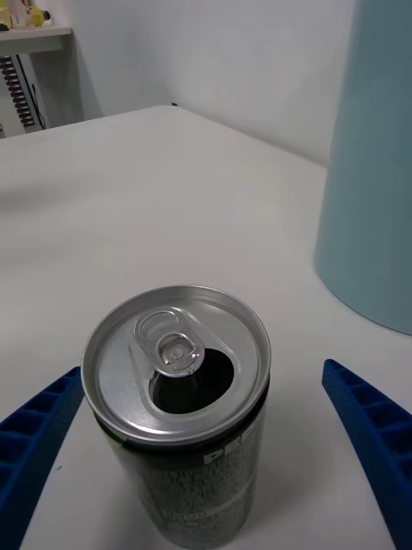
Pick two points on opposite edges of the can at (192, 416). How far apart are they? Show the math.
True span ≈ 4.8 cm
Edges: (89, 402), (261, 426)
Span in pixels = √((261 - 89)² + (426 - 402)²) = 174 px
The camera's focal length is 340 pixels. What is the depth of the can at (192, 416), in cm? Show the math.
Distance from the camera = focal length × true span / span in pixels = 340 × 4.8 / 174 = 9.4 cm
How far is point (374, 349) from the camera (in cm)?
21.5
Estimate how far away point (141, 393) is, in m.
0.087
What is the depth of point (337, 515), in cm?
14.8
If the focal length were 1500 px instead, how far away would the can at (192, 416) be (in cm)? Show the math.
Distance from the camera = focal length × true span / span in pixels = 1500 × 4.8 / 174 = 41.4 cm
